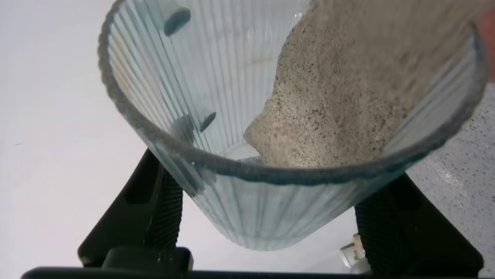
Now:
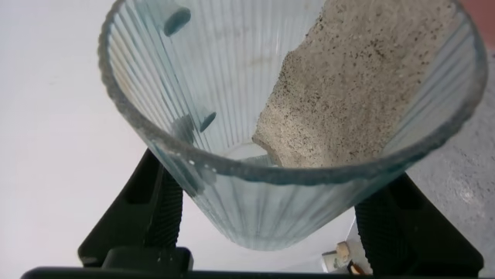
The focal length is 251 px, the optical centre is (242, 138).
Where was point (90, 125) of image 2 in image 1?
[73, 174]
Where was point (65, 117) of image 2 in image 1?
[47, 172]
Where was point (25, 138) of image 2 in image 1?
[11, 199]
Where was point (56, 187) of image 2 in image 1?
[53, 239]
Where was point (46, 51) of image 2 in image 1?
[14, 114]
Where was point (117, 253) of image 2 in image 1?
on the gripper
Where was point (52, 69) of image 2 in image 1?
[24, 130]
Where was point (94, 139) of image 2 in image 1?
[81, 186]
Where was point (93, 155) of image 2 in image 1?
[83, 201]
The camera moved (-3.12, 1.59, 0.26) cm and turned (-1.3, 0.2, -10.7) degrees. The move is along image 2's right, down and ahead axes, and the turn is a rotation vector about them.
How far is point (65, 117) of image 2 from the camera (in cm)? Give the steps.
Same point in image 1: (47, 172)
Lens distortion: small
With the camera's turn undone = (47, 172) rotated by (1.3, -0.2, 10.7) degrees = (43, 129)
Disparity in x = 43 − 65 = -22 px
Pixels from centre = 43 − 242 = -199 px
Depth = (focal length × move right − pixels from centre × move ahead) / disparity = (251 × (-3.12) − (-199) × 0.26) / (-22) = (-783.12 − (-51.74)) / (-22) = -731.38 / (-22) = 33.2 cm
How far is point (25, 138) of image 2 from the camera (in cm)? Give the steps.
Same point in image 1: (11, 199)
Lens distortion: small
With the camera's turn undone = (11, 199) rotated by (1.3, -0.2, 10.7) degrees = (3, 149)
Disparity in x = 3 − 25 = -22 px
Pixels from centre = 3 − 242 = -239 px
Depth = (focal length × move right − pixels from centre × move ahead) / disparity = (251 × (-3.12) − (-239) × 0.26) / (-22) = (-783.12 − (-62.14)) / (-22) = -720.98 / (-22) = 32.8 cm
